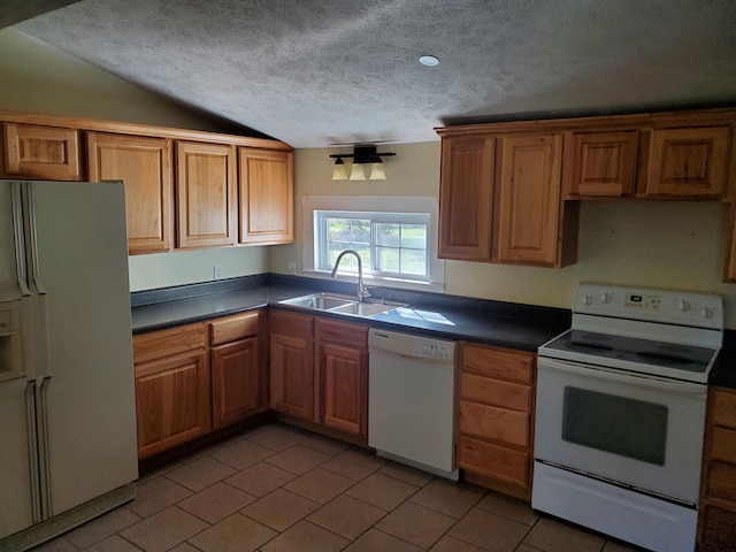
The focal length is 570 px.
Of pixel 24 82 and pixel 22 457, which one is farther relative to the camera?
pixel 24 82

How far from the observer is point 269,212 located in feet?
14.1

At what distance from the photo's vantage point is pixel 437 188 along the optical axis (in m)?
3.76

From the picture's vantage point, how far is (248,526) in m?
2.83

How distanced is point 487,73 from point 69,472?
275 centimetres

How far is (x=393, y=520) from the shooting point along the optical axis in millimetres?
2893

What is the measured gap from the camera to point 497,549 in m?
2.66

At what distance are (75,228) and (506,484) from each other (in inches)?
101

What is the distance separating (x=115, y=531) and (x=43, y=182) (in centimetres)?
168

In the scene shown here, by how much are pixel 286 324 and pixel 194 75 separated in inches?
65.2

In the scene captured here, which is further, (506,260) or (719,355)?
(506,260)

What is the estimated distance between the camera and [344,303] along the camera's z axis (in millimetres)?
4156

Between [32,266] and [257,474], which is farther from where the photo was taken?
[257,474]

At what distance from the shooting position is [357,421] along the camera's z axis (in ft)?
11.8

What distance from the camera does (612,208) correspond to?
3.13 m

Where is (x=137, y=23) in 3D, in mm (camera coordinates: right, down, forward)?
(-1101, -1205, 2744)

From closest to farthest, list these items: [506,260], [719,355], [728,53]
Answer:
1. [728,53]
2. [719,355]
3. [506,260]

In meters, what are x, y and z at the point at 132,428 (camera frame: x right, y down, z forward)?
(-1.23, 0.80, 3.02)

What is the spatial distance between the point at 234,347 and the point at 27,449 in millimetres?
1383

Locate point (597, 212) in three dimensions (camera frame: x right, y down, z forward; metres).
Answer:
(1.27, -0.35, 3.18)

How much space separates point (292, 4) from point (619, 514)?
268 cm

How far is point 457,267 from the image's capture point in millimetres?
3734

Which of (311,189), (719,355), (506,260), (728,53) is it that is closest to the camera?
(728,53)
